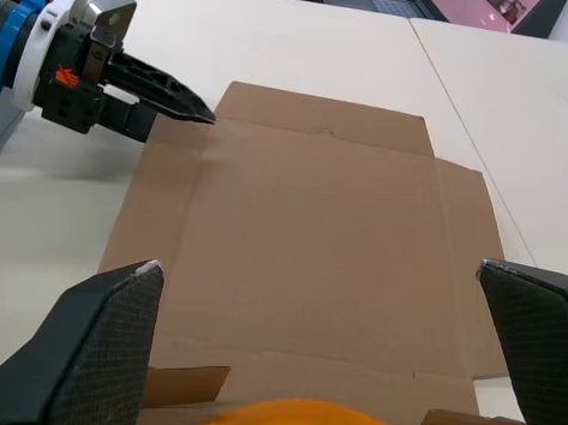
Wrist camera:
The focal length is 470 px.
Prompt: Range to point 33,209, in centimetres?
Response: 30.5 centimetres

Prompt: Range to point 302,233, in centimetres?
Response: 32.0 centimetres

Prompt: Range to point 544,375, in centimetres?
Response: 7.7 centimetres

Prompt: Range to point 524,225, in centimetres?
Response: 37.8 centimetres

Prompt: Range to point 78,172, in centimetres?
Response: 33.3 centimetres

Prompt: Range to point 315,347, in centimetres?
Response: 26.1 centimetres

